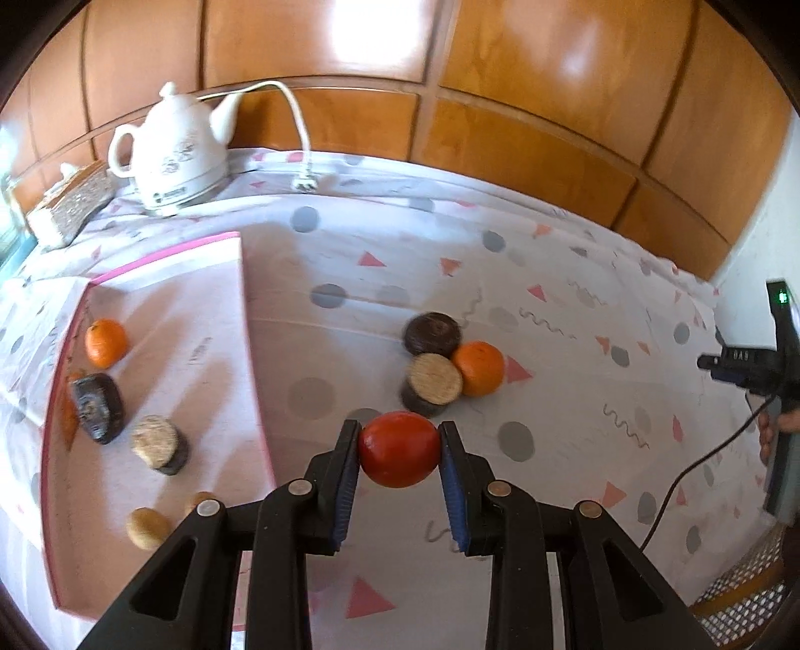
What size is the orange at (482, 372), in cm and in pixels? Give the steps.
Real size: about 3.8 cm
Endpoints: (470, 341), (490, 393)
Size in pixels = sqrt((490 - 470)^2 + (393 - 341)^2) = 56 px
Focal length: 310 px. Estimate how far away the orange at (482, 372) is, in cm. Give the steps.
Depth = focal length * real size / size in pixels = 310 * 3.8 / 56 = 21.0 cm
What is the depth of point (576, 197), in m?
0.415
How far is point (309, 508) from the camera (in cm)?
7.2
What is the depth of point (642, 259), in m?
0.434
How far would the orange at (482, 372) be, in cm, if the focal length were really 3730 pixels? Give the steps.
Depth = focal length * real size / size in pixels = 3730 * 3.8 / 56 = 253.1 cm
